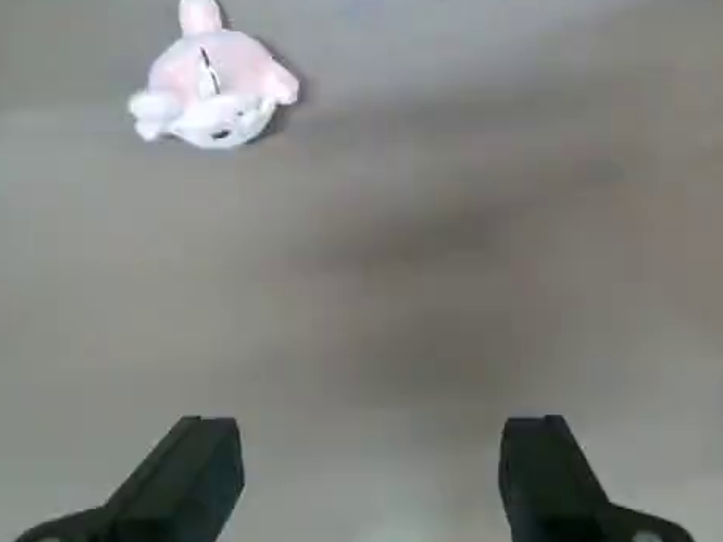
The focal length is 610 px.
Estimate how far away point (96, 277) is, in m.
0.48
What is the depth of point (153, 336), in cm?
49.8
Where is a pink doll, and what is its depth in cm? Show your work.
Location: (216, 90)
Edges: (162, 54), (252, 138)
Span in pixels = √((252 − 162)² + (138 − 54)²) = 123 px
True span ≈ 7.6 cm
Depth = focal length × true span / span in pixels = 610 × 7.6 / 123 = 37.7 cm
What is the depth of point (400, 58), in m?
0.43
